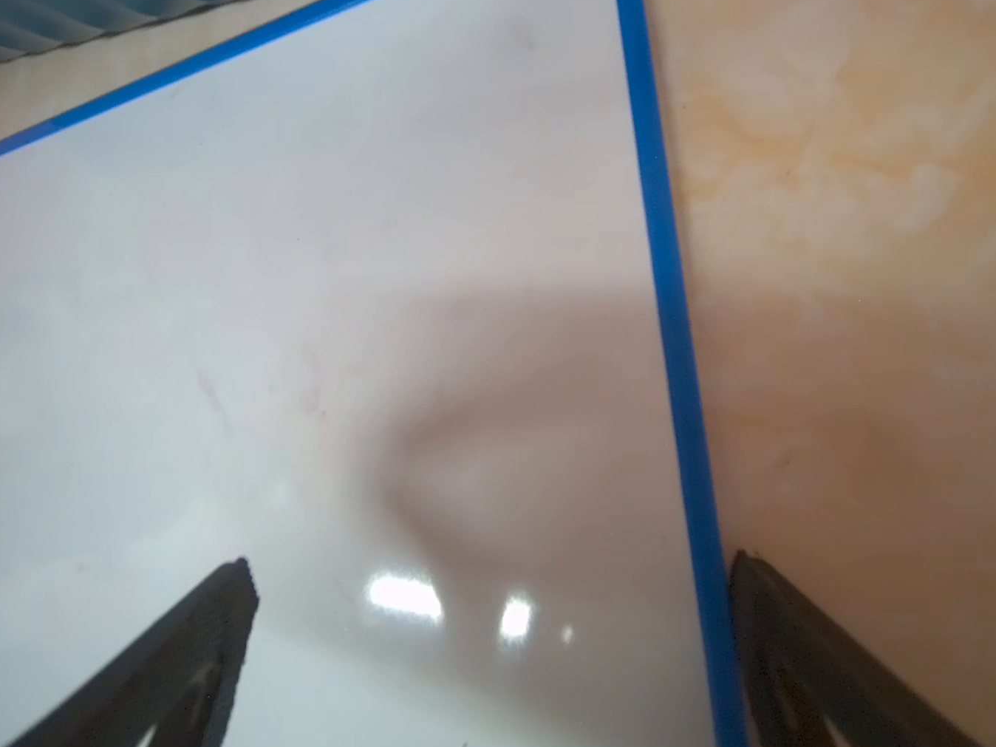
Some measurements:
Q: Compared with the jaws, is the whiteboard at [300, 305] on the left or the right?
A: The whiteboard? left.
Q: In the end effector frame, what up/down move lines me up with the whiteboard?
A: 2.9 cm up relative to the gripper axis.
Q: How much approach distance remains between the fingertips and the whiteboard?
A: 6.2 cm forward.
